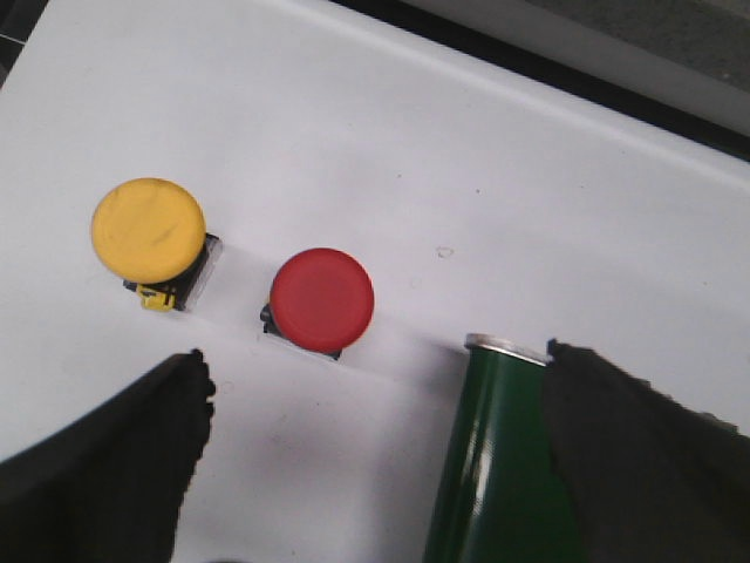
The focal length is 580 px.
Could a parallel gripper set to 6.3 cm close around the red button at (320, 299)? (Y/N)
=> Y
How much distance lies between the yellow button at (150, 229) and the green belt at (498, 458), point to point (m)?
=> About 0.15 m
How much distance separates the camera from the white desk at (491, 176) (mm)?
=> About 320 mm
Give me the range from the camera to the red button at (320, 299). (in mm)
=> About 211 mm
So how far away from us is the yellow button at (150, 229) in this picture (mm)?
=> About 206 mm
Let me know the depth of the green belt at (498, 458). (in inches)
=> About 9 in
